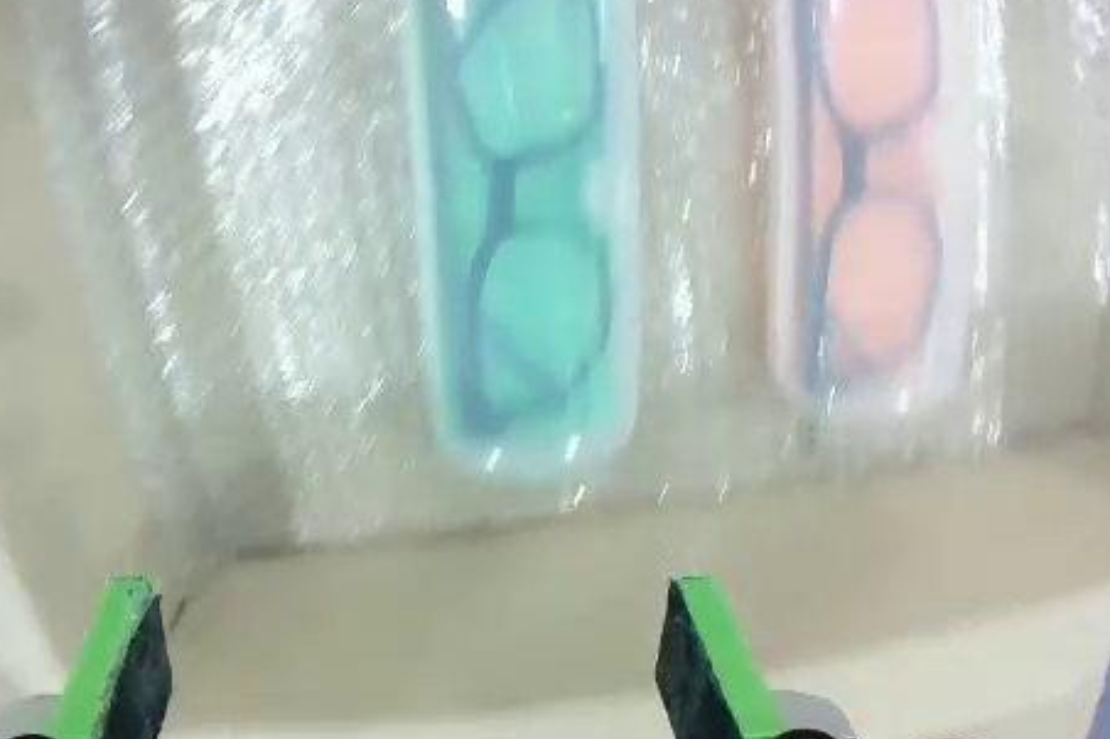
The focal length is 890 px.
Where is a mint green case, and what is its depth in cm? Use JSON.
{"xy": [521, 11], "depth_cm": 23.1}
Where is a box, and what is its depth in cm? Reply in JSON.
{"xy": [418, 723], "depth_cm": 22.1}
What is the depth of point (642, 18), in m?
0.23
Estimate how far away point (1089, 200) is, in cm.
24.7
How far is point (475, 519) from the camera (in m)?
0.29
